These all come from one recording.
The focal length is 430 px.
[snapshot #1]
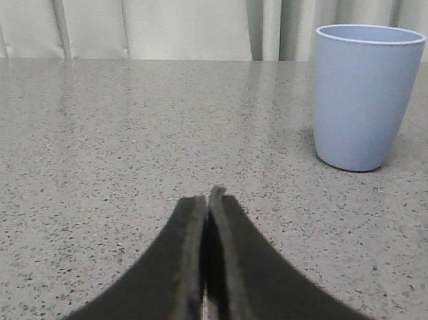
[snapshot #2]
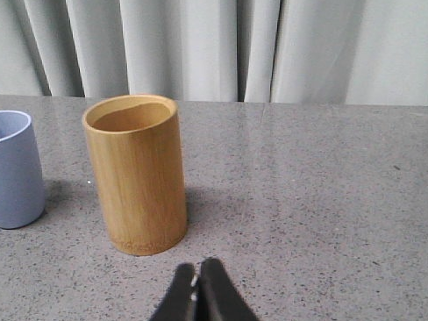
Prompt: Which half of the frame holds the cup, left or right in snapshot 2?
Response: left

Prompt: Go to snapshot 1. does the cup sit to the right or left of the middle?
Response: right

